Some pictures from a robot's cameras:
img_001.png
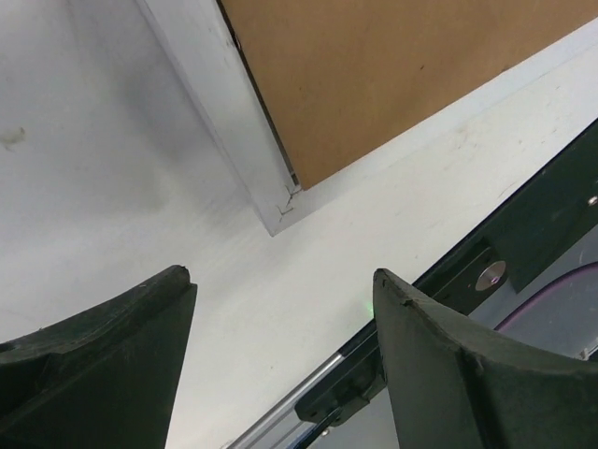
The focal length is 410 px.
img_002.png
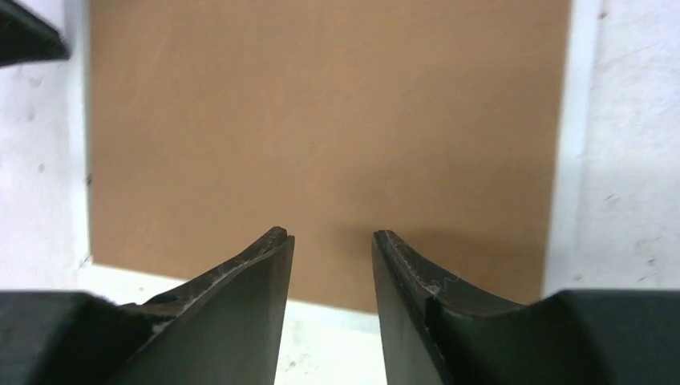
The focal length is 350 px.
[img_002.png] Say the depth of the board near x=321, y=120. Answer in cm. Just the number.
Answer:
20.4
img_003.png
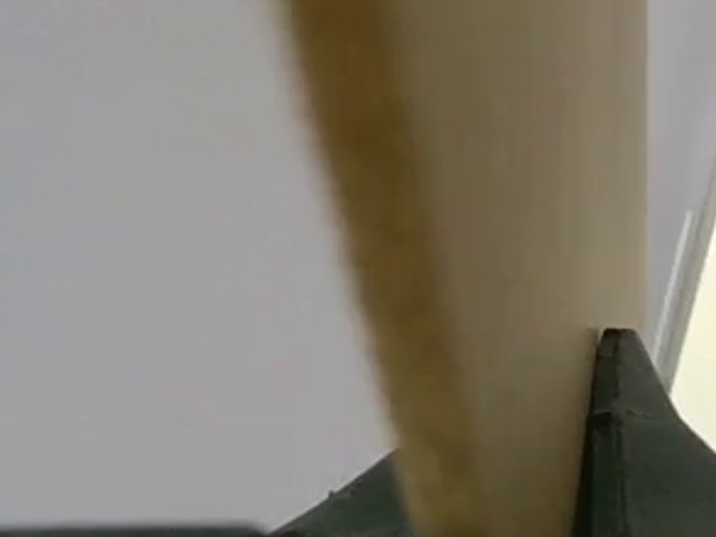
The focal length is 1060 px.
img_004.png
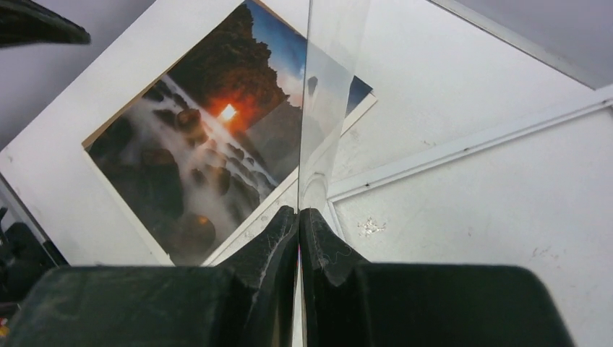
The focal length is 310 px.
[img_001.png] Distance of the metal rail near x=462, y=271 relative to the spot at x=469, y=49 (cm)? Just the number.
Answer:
18.0
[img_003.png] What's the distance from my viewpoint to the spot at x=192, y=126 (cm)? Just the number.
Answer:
53.8
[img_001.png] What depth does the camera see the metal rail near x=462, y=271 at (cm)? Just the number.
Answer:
30.2
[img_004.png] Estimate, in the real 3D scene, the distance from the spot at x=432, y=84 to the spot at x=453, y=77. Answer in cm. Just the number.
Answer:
3.3
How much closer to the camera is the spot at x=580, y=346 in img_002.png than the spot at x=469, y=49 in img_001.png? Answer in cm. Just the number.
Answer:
13.7
